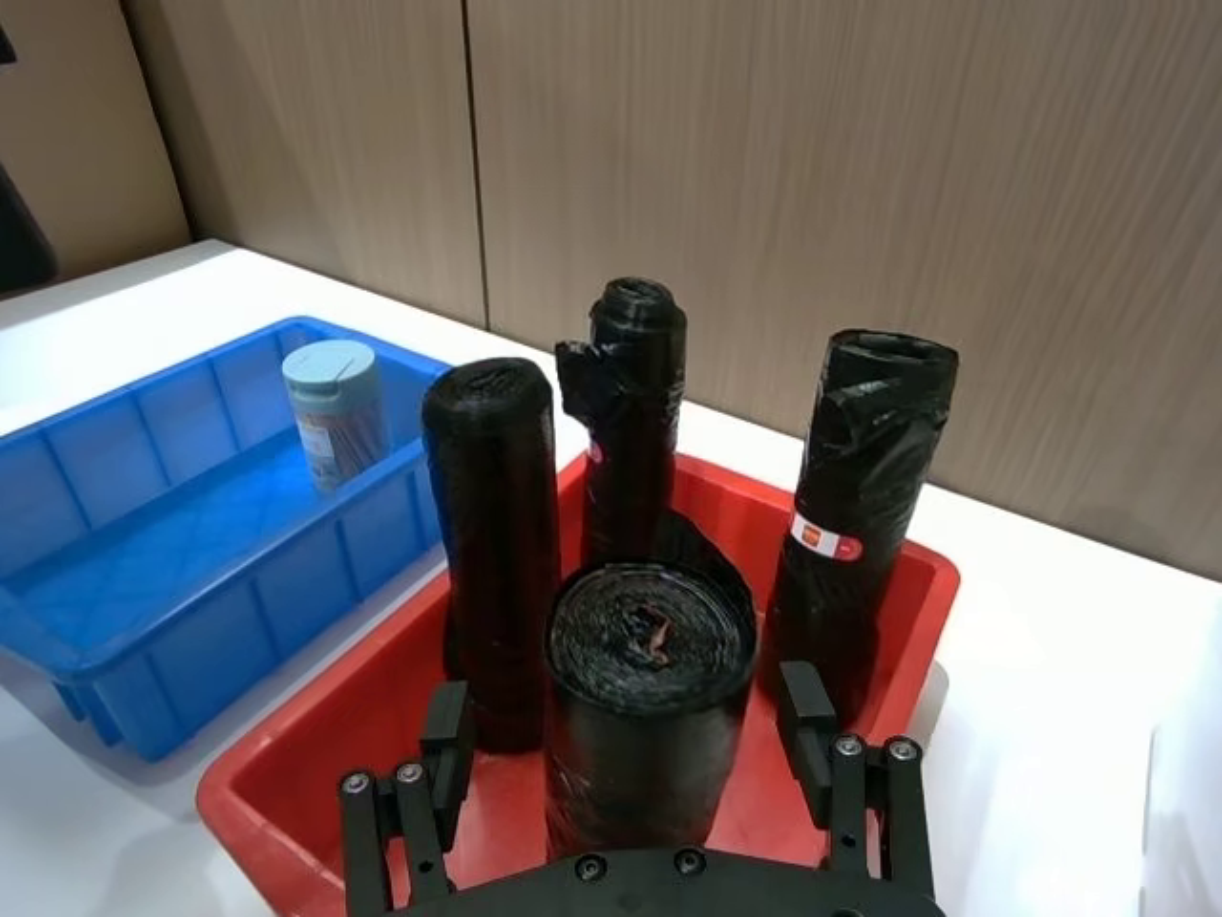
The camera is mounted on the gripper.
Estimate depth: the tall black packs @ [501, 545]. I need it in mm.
246 millimeters

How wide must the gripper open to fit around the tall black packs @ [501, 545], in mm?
39 millimeters

